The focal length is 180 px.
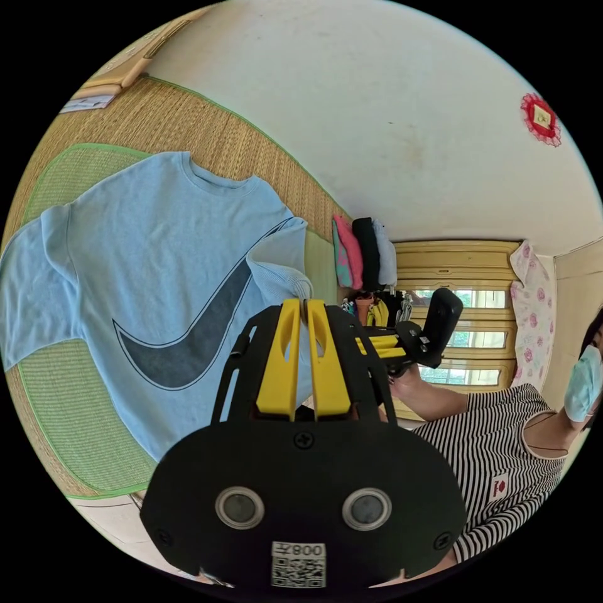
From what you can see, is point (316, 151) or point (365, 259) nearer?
point (316, 151)

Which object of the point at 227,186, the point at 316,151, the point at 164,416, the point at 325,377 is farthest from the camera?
the point at 316,151

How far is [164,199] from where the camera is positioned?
266mm

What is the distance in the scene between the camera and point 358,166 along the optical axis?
646 millimetres

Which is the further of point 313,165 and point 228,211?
point 313,165

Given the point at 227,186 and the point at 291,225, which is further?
the point at 291,225

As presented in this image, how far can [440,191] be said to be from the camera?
0.676 m

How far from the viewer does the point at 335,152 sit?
565 millimetres

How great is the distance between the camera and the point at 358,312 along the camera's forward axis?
101.3 cm

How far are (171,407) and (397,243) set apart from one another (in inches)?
79.69

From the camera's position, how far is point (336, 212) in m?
1.014

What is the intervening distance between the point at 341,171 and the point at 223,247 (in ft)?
2.292

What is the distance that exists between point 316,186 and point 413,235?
114.0 cm

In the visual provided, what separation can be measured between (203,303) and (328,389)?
1.326ft

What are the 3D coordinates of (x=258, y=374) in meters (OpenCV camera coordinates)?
(-0.019, 0.029, 0.073)

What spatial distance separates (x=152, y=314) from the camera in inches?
11.10

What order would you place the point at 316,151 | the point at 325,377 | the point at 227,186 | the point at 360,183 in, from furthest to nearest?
the point at 360,183, the point at 316,151, the point at 227,186, the point at 325,377

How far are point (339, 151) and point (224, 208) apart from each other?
549 millimetres

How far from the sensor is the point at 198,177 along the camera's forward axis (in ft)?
1.039

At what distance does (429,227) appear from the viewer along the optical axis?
1169 mm

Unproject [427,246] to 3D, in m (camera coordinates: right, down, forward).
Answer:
(1.222, -0.589, 1.418)

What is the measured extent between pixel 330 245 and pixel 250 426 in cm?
97.9

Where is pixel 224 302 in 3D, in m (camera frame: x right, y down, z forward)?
(-0.202, -0.011, 0.434)
